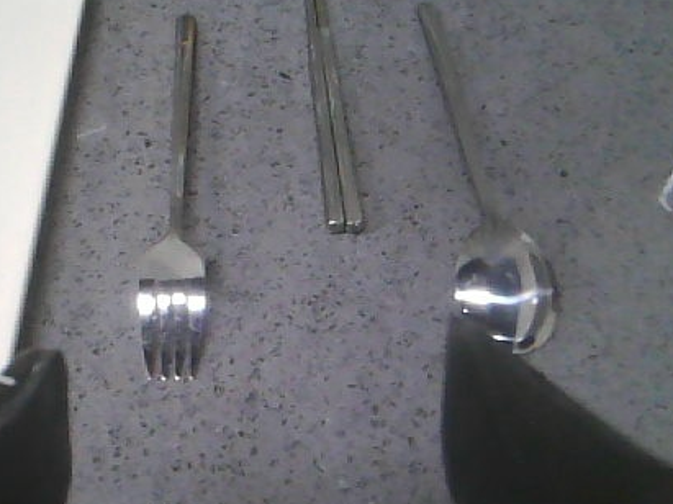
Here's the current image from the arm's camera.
1. How much more forward travel do the fingers need to be level with the silver fork in centimeters? Just the number.
17.4
2. How much more forward travel do the fingers need to be level with the spoon in centimeters? Just the number.
17.3
3. Is the silver fork left or right of the robot hand?
left
4. I'm aiming for the spoon: left or right from here?
right
